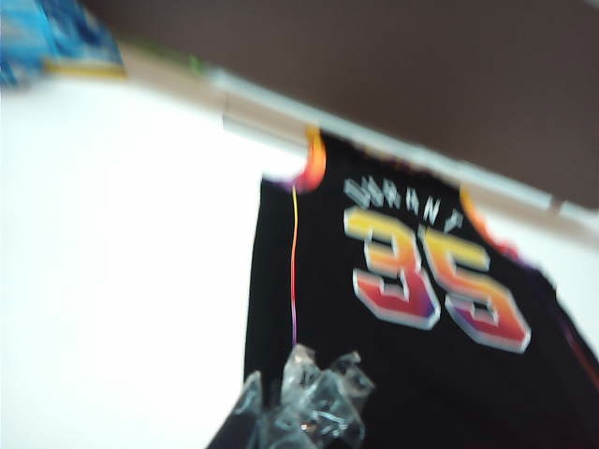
Could you estimate how far the surface at (293, 141) is from the camera? Reply in plain English. Approximately 0.632 meters.
what depth is the jersey at pixel (421, 328) at
Reply in plain English. The depth is 0.419 meters.
What's the additional depth of the surface at (410, 247) compared with the surface at (333, 345)? Reply in plain English. My estimate is 0.177 meters.
Depth check: is the surface at (362, 259) in front of the surface at (226, 294) from the camera's point of view? Nope
What is the distance between the camera and the surface at (372, 54)? Reply in plain English. I'd estimate 0.654 meters.
How far apart, point to point, are the jersey at pixel (421, 328) and the surface at (372, 54)? Reply in plain English. I get 0.433 meters.
Can you tell how far the surface at (456, 55) is from the camera? Reply in plain English. 0.657 meters or so.
